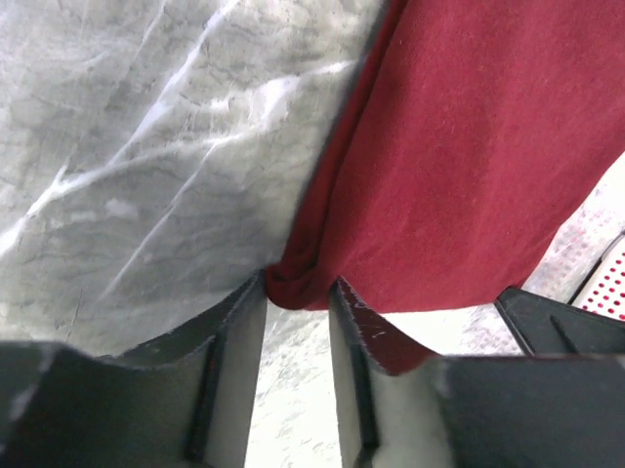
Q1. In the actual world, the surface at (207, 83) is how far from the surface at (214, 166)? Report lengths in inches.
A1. Close to 0.9 in.

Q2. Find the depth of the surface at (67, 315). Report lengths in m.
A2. I'd say 0.112 m.

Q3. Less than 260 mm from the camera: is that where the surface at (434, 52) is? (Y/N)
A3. Y

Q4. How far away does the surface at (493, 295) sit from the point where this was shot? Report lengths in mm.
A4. 270 mm from the camera.

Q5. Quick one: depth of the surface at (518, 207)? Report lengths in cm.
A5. The camera is 22.6 cm from the surface at (518, 207).

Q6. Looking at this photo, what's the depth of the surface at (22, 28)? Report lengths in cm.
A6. Roughly 7.7 cm.

